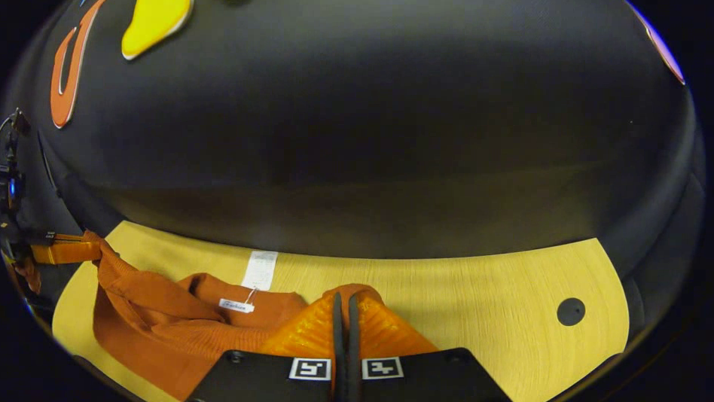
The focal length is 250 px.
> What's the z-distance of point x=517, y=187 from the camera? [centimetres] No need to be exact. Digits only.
18
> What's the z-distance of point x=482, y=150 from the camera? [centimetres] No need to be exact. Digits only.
16
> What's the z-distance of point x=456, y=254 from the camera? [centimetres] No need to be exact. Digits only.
29
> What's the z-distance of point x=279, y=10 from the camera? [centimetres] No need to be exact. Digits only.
10
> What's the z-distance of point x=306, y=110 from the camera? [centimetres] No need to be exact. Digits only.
15
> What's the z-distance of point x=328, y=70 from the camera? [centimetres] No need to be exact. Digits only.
12
